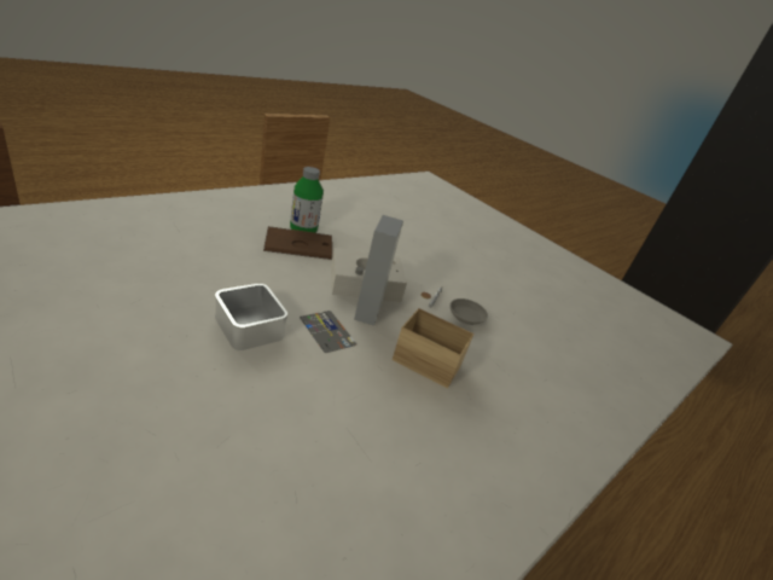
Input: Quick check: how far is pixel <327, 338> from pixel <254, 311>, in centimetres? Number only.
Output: 11.7
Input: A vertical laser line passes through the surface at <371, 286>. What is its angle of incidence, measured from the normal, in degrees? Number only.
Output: 90
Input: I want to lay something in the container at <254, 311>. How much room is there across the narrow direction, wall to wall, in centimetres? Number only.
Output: 6.9
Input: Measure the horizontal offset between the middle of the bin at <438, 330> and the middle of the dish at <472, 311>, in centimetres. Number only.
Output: 15.9
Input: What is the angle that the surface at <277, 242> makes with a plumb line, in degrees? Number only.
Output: 89
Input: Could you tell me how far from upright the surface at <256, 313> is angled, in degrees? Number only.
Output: 90
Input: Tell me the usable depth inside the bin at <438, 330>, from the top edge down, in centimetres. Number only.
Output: 5.8
